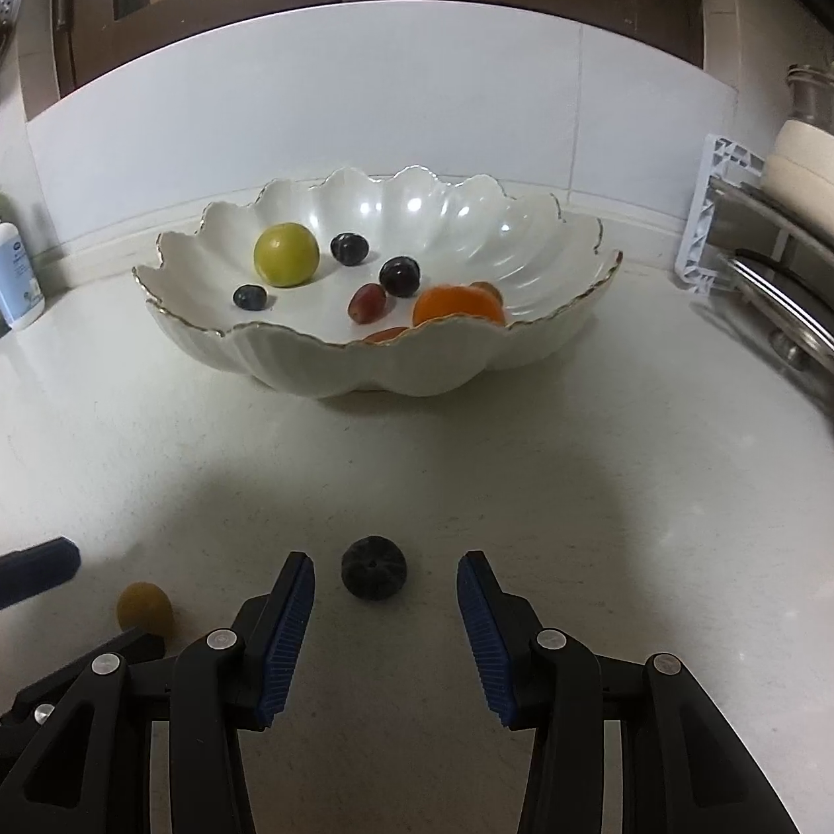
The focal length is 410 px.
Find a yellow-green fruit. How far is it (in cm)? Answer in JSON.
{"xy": [286, 249], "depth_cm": 24.8}
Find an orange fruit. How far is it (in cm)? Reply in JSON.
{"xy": [447, 300], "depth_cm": 18.3}
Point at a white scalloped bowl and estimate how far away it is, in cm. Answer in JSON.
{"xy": [550, 264], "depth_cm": 22.5}
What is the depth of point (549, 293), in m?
0.209
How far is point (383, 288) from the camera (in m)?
0.249
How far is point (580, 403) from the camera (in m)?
0.197
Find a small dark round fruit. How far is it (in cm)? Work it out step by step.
Position in the image: (374, 563)
Endpoints: (341, 568), (407, 568)
Apparent size = 407 - 341 = 66 px
Physical size ≈ 2.2 cm
Depth = focal length · physical size / apparent size = 410 · 2.2 / 66 = 13.7 cm
